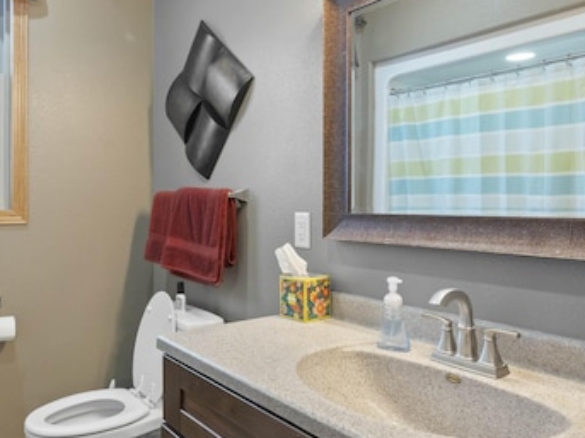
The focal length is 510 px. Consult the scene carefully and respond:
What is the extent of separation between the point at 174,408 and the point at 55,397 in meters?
1.27

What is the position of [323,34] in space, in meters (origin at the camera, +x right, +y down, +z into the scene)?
(0.08, -0.55, 1.57)

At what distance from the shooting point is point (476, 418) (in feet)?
3.49

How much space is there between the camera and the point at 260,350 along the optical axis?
1.21m

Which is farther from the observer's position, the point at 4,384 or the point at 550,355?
the point at 4,384

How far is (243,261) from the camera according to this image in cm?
190

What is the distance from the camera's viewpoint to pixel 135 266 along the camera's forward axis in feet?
7.98

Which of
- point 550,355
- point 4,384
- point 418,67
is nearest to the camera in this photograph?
point 550,355

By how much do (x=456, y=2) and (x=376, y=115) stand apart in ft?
1.09

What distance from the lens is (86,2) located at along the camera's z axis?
2247mm

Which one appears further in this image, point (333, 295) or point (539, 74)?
point (333, 295)

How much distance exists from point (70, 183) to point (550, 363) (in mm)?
1932

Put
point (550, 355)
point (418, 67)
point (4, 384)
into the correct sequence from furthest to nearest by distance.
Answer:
point (4, 384) > point (418, 67) > point (550, 355)

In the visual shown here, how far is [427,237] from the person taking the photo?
52.7 inches

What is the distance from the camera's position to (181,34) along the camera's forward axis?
2.25m

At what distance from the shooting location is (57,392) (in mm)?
2193

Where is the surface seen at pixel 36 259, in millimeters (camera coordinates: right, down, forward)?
(-1124, 180, 2123)

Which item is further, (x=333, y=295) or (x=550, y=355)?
(x=333, y=295)

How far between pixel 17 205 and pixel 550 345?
1.96m

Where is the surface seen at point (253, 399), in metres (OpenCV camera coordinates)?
(-0.08, 0.35, 0.99)

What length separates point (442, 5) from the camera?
1331 mm

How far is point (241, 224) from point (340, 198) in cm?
49

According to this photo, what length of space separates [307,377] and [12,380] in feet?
5.20
